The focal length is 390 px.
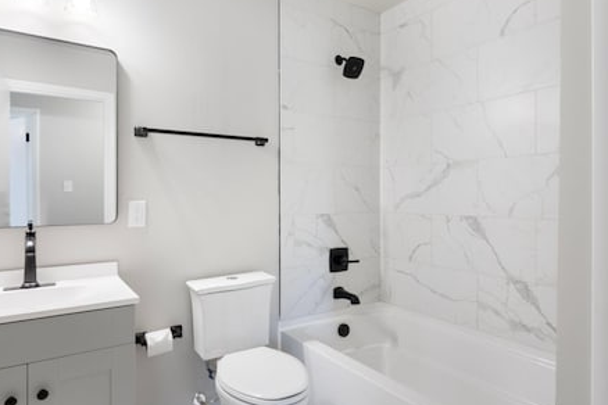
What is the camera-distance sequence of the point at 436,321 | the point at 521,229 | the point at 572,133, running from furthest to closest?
the point at 436,321 → the point at 521,229 → the point at 572,133

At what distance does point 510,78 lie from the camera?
201 centimetres

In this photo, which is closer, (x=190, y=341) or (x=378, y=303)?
(x=190, y=341)

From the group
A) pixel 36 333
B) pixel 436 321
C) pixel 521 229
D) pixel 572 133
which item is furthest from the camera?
pixel 436 321

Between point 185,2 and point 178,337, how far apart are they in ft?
5.71

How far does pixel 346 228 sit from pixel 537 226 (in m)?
1.15

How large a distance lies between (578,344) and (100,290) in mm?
1624

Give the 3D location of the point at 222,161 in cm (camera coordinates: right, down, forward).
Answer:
(-44, -22, 218)

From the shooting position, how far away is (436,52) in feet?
7.86

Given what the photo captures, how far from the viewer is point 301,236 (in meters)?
2.46

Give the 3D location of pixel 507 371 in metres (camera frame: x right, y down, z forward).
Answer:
(1.05, 0.87, 1.95)

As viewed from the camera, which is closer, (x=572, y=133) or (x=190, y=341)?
(x=572, y=133)

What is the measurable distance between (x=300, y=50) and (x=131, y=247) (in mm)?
1518

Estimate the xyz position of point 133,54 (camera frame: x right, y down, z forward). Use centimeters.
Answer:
(-82, -71, 194)

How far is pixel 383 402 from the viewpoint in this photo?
63.9 inches

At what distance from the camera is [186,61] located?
81.8 inches

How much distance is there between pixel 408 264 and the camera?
8.47 feet

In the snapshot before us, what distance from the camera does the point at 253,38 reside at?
229 cm

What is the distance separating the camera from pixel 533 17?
191cm

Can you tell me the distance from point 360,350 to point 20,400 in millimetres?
1802

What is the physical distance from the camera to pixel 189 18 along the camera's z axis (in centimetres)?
209

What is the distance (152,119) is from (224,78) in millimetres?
466

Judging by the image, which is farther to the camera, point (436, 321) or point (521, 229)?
point (436, 321)
